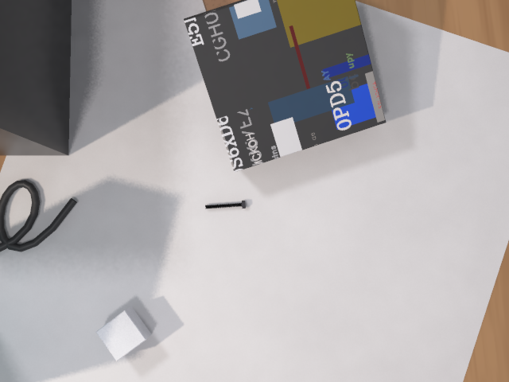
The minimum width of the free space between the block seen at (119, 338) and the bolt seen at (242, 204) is 0.080 m.
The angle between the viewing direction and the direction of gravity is 3 deg.
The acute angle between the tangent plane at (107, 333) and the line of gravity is 90 deg.
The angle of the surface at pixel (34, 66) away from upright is 0 deg.
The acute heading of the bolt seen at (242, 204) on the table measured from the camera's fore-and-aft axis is 89 deg.
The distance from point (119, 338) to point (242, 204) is 0.116 m.
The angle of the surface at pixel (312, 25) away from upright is 70 deg.
